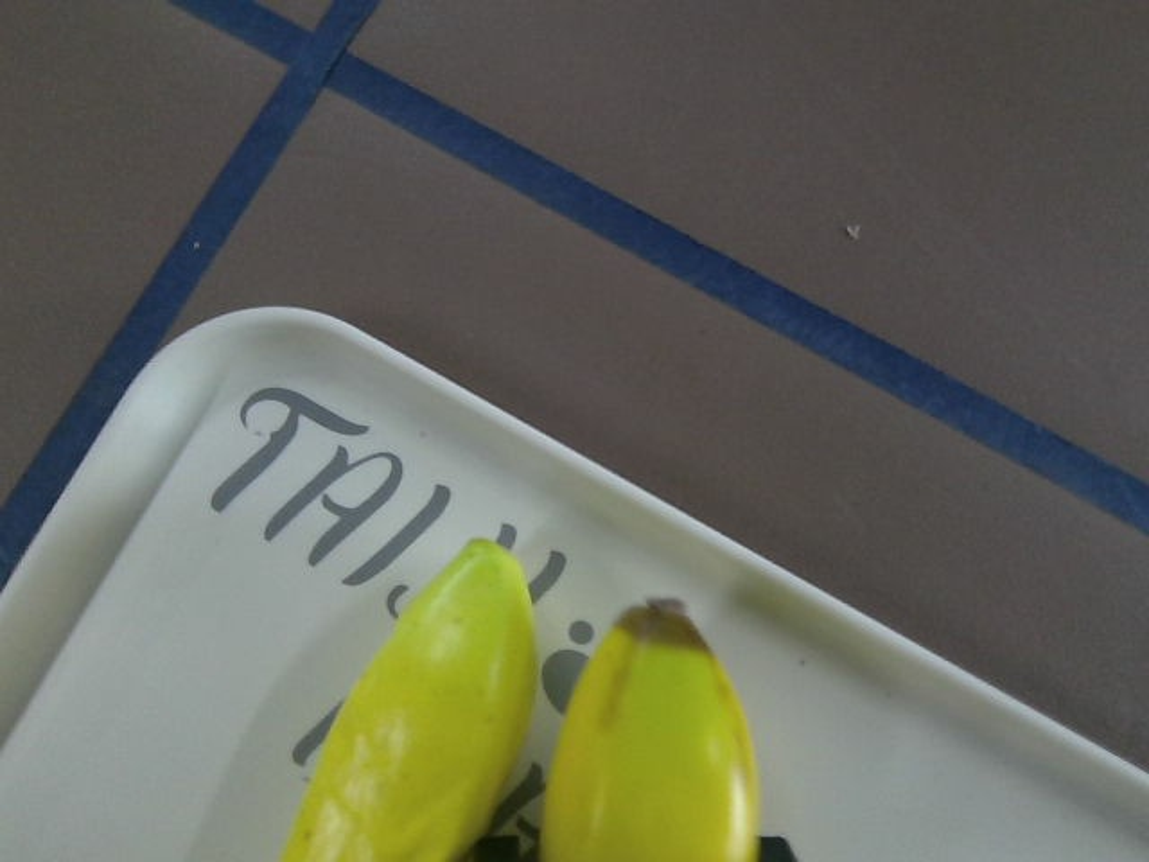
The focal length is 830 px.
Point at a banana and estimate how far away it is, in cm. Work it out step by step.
Pixel: (428, 731)
Edges: (353, 687), (517, 755)
Size in the image = sqrt((517 - 353)**2 + (755 - 687)**2) = 178 px
True size ~ 3.2 cm
Depth = focal length * true size / size in the image = 830 * 3.2 / 178 = 14.9 cm
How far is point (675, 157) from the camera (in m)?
0.19
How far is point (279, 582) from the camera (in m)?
0.18
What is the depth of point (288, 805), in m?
0.17
